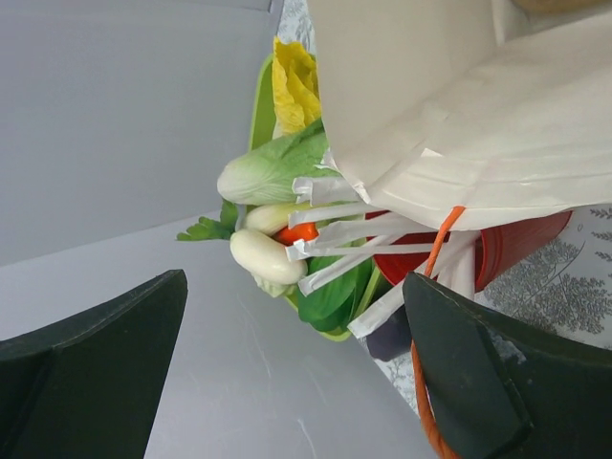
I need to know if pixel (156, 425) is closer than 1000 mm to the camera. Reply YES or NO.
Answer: YES.
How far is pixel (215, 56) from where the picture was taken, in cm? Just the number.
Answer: 57.3
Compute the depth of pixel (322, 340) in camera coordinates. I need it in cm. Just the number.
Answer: 65.1
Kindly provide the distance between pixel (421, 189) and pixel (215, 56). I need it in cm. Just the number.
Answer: 50.7
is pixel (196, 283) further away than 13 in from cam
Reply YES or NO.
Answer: YES.
